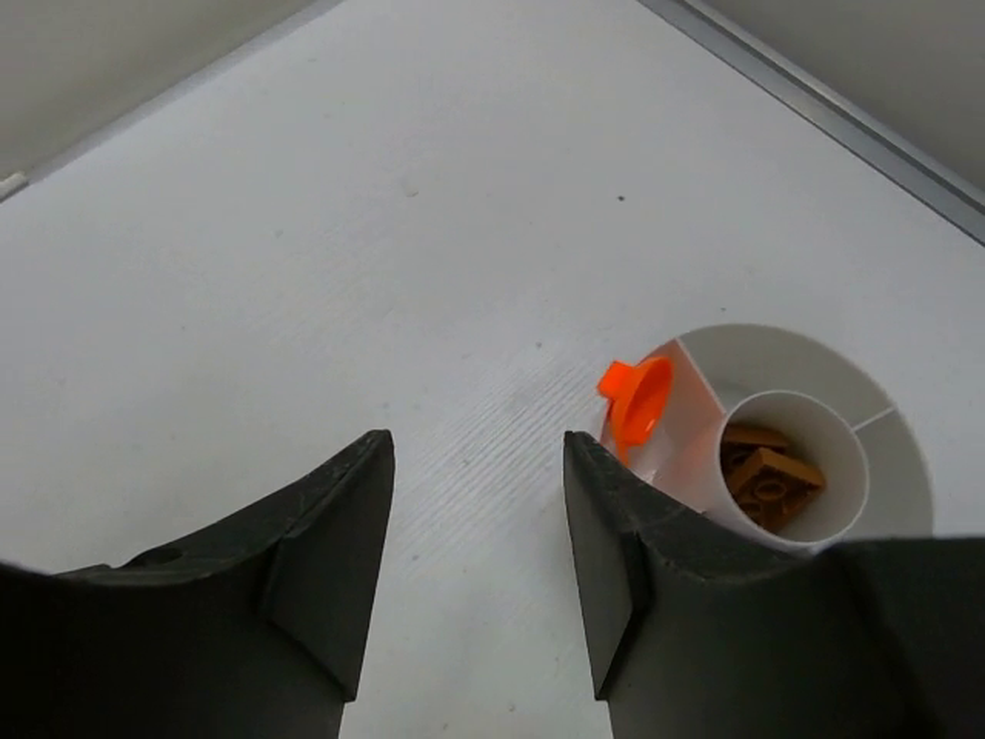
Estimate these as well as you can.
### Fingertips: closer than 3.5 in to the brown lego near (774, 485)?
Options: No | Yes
No

